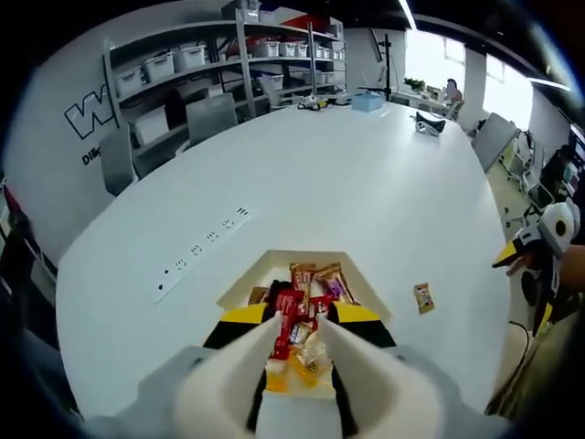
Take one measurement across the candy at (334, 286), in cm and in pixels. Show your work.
Real size ~ 3.0 cm
Endpoints: (324, 290), (346, 282)
Apparent size = sqrt((346 - 324)**2 + (290 - 282)**2) = 23 px
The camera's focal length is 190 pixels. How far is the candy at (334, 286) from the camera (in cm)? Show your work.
Distance from the camera = focal length * real size / apparent size = 190 * 3.0 / 23 = 24.8 cm
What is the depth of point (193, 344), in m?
0.200
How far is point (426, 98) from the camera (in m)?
2.021
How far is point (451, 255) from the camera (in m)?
0.266
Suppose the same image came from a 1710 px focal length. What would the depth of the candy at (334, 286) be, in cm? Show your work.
Distance from the camera = focal length * real size / apparent size = 1710 * 3.0 / 23 = 223.0 cm
